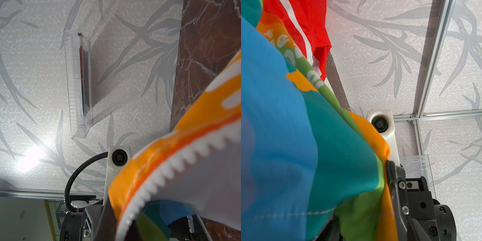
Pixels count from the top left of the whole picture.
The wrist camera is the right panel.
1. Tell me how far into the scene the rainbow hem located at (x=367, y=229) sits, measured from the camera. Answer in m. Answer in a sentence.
From the lens, the rainbow hem located at (x=367, y=229) is about 0.09 m away.
